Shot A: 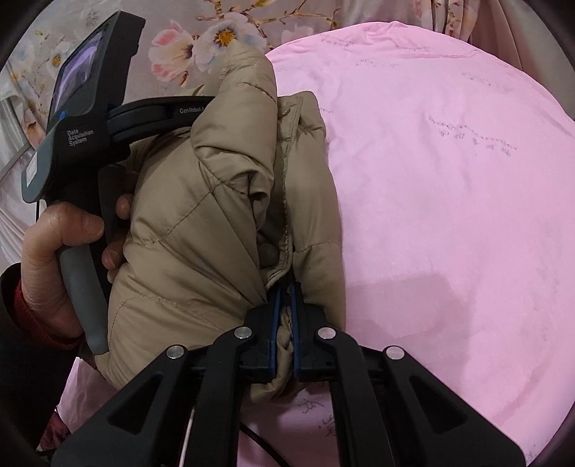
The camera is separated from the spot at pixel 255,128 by 9.9cm.
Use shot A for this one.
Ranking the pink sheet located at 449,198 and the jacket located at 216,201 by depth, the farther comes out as the pink sheet.
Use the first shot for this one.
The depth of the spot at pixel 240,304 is 9.6cm.
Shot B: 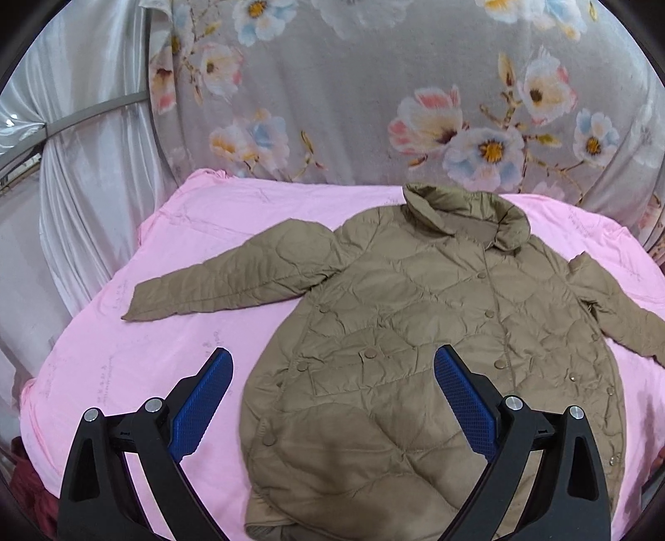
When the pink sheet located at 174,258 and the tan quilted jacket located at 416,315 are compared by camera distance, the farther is the pink sheet.
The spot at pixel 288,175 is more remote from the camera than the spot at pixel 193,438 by 63.2cm.
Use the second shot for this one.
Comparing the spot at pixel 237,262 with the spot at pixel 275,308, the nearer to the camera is the spot at pixel 275,308.
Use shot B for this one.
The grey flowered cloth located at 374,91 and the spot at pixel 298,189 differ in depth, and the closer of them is the grey flowered cloth located at 374,91.
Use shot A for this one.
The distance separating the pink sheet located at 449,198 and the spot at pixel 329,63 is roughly 42.1cm.
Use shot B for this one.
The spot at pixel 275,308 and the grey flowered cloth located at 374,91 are 49.4cm apart.
